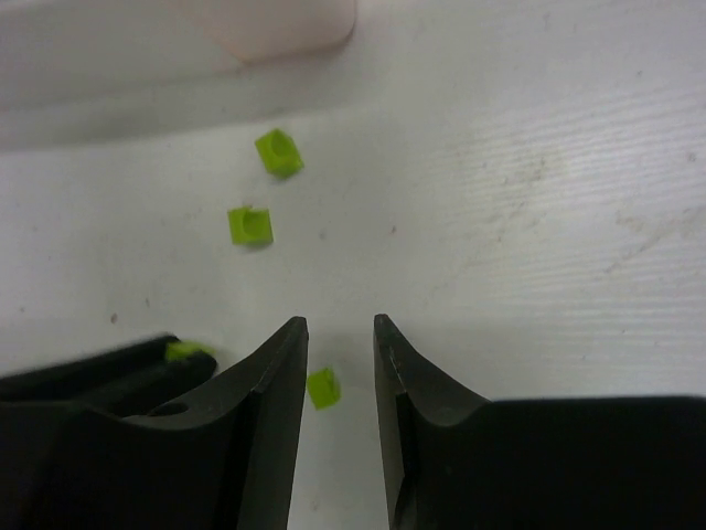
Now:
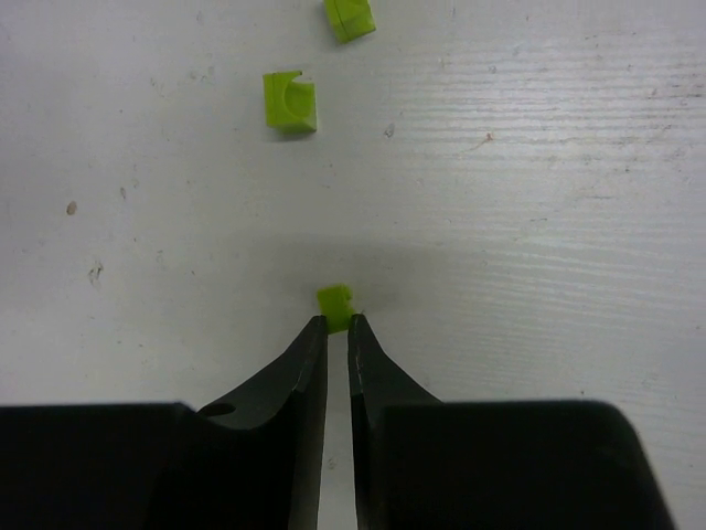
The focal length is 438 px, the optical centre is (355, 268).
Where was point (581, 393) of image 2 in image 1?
hidden
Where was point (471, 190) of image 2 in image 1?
[387, 270]
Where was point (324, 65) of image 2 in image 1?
[274, 195]
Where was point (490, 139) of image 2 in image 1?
[395, 231]
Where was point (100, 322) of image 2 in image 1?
hidden
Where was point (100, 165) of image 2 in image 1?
[134, 283]
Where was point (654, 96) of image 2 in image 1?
[507, 183]
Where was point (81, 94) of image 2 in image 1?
[119, 236]
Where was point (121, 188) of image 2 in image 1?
[148, 298]
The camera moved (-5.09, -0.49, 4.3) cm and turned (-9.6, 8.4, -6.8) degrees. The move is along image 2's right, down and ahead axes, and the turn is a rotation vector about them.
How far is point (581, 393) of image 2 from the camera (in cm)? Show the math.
Same point in image 1: hidden, so can't triangulate
Depth by eye ≈ 14.8 cm
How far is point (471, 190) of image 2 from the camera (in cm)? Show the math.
Same point in image 1: (387, 270)
Lens distortion: small
Without the rotation = (387, 270) rotated by (9.6, -8.4, 6.8) degrees = (327, 196)
Parallax in x = 327 - 471 = -144 px
Pixels from centre = 327 - 355 = -28 px
Depth = (focal length * move right - pixels from centre * move ahead) / parallax = (438 * (-5.09) - (-28) * 4.3) / (-144) = (-2229.42 - (-120.4)) / (-144) = -2109.02 / (-144) = 14.6 cm
